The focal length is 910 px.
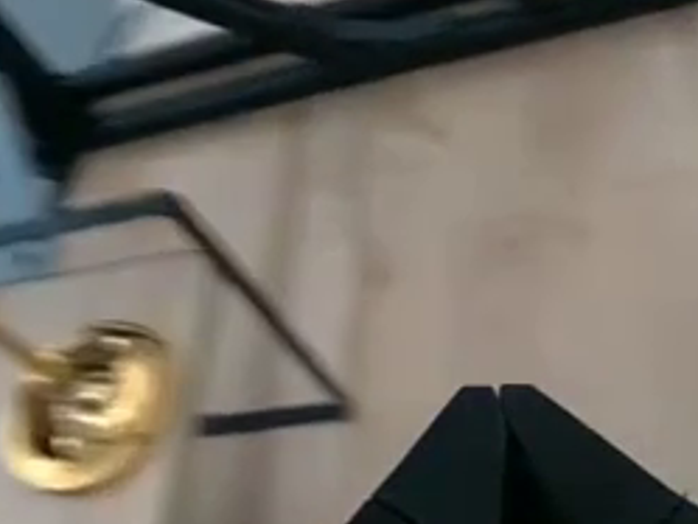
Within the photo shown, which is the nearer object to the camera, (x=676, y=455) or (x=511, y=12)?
(x=676, y=455)

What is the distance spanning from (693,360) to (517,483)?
1.147ft

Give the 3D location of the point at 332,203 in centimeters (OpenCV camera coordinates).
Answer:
(-0.9, -3.5, 54.6)

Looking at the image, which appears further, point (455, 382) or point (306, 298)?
point (306, 298)

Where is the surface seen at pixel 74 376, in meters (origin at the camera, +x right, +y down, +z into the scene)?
(-0.096, 0.040, 0.324)

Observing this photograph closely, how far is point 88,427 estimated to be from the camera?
0.312m

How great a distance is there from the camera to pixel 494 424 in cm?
9.2

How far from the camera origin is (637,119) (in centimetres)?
49.0

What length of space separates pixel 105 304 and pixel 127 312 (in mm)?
14

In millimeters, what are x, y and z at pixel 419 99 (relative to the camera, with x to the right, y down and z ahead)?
(45, -101, 567)

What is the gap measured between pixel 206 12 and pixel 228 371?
217 mm

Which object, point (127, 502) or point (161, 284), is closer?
point (127, 502)

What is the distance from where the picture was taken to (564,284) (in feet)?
1.478

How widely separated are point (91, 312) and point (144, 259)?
1.12 inches

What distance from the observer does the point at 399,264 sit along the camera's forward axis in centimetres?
49.9

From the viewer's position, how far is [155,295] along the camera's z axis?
1.135 ft

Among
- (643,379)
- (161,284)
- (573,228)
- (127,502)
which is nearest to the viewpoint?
(127,502)

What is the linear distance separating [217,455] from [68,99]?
0.297 metres

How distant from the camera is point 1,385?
35.2 centimetres

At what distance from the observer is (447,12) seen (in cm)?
57.5

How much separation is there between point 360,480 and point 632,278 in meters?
0.164

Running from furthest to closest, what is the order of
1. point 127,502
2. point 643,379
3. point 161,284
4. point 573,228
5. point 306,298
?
point 306,298, point 573,228, point 643,379, point 161,284, point 127,502

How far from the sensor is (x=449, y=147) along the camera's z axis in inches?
21.03
